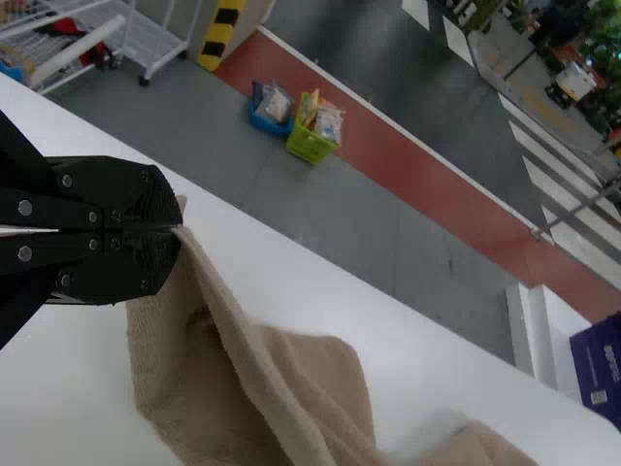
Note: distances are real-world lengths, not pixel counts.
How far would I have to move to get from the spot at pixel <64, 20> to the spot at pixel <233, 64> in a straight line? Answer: roughly 95 cm
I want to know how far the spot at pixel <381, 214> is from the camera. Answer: roughly 218 cm
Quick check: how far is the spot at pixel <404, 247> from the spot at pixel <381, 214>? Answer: roughly 23 cm
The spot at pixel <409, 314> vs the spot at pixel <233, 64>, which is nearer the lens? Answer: the spot at pixel <409, 314>
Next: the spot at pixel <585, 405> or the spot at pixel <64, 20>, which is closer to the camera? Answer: the spot at pixel <64, 20>
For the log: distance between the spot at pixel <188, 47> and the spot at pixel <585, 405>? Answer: roughly 264 cm
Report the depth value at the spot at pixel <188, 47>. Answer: roughly 199 cm
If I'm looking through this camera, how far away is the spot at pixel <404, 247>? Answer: roughly 211 cm
